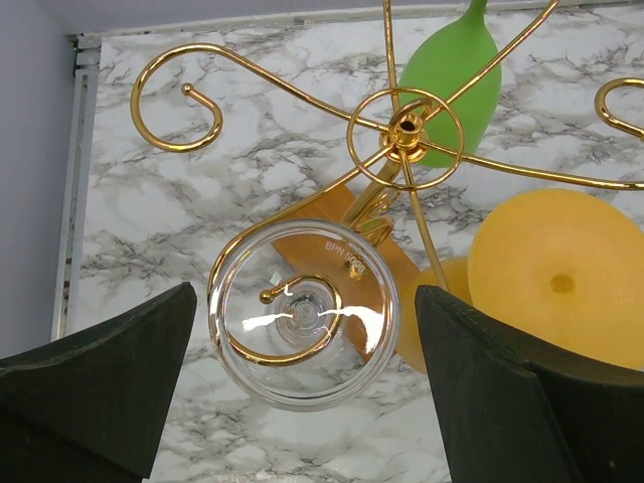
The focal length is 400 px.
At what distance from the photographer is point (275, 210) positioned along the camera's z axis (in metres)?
0.521

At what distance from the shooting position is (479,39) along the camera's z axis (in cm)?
25.3

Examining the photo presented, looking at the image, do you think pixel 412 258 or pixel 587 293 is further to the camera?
pixel 412 258

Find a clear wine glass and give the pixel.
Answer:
[303,347]

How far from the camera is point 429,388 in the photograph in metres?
0.463

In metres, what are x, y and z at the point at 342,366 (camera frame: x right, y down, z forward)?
(0.007, 0.044, 0.143)

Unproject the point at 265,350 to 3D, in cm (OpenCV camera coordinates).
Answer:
(-2.2, 3.9, 14.5)

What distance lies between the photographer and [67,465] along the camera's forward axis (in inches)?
2.96

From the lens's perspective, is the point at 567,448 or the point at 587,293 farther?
the point at 587,293

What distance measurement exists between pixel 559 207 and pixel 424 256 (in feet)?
1.158

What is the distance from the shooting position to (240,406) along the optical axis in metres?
0.460

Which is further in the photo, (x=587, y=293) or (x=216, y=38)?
(x=216, y=38)

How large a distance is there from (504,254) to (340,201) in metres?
0.361

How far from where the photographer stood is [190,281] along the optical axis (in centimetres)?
49.8

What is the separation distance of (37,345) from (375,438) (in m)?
0.438

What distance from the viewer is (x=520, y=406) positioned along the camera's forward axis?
0.239 ft

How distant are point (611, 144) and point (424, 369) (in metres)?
0.491

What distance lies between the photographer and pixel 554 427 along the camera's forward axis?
62 millimetres
